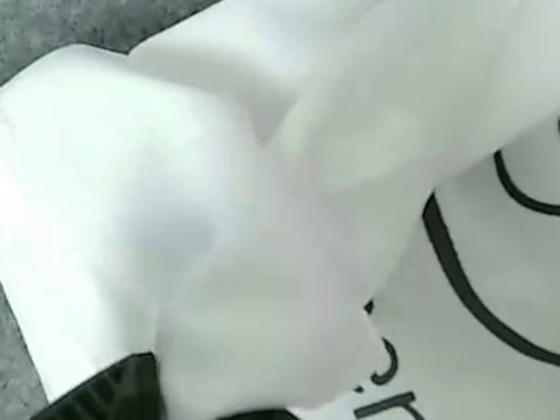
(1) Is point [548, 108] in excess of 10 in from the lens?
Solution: no
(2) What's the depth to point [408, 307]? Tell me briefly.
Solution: Looks like 5.5 in.
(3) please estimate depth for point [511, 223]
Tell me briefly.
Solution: Approximately 5.4 in.
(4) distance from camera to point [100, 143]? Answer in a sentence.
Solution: That's 5.4 in.
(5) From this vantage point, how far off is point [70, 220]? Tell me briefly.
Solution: Around 5.5 in.
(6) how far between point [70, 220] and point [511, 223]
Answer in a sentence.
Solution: The distance is about 3.4 in.
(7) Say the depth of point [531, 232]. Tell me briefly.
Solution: Looks like 5.4 in.
